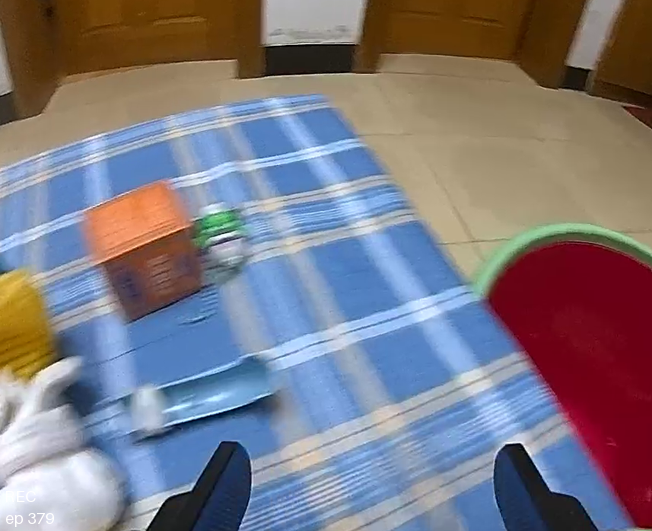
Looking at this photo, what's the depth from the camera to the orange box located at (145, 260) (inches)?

8.0 inches

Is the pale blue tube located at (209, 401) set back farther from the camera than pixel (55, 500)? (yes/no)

yes

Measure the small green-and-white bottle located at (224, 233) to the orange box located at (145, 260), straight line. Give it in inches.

2.0 inches

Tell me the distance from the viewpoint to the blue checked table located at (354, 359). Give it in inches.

8.4 inches

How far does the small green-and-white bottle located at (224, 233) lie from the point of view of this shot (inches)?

9.6 inches

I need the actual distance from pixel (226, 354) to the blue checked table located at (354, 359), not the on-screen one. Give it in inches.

2.3 inches

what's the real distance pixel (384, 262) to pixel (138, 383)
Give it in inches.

5.7 inches

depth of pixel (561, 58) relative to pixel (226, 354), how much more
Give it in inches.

62.8 inches

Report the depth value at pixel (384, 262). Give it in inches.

10.1 inches

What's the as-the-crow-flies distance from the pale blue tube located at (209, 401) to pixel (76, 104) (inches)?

70.9 inches

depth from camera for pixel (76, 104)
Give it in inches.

61.5 inches

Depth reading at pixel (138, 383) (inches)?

7.9 inches

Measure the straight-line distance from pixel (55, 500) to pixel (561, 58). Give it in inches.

90.2 inches

